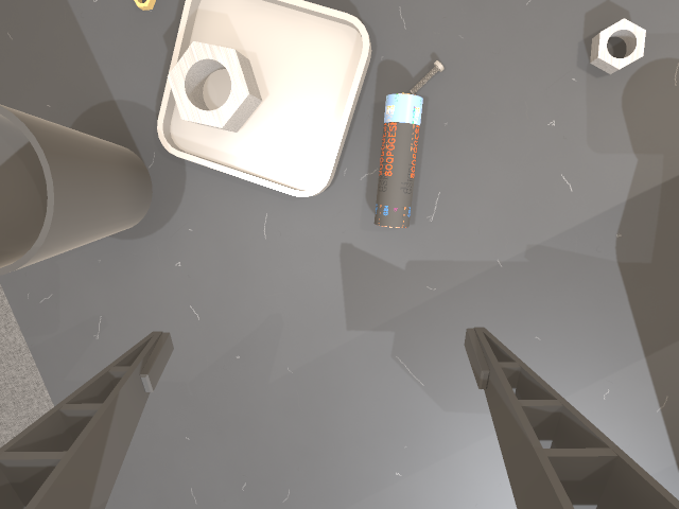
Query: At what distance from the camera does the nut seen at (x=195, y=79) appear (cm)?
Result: It's about 24.1 centimetres away.
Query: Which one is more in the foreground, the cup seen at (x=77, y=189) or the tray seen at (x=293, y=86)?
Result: The cup sits closer.
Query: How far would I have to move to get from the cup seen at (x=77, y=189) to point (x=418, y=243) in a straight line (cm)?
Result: They're about 16.5 centimetres apart.
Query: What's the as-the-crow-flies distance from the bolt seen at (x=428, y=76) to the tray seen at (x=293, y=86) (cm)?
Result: That's roughly 7.0 centimetres.
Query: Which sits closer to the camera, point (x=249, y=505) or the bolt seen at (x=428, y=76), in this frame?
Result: the bolt seen at (x=428, y=76)
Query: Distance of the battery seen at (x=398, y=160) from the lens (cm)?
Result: It's 22.6 centimetres away.
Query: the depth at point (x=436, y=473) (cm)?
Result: Roughly 26.6 centimetres from the viewpoint.
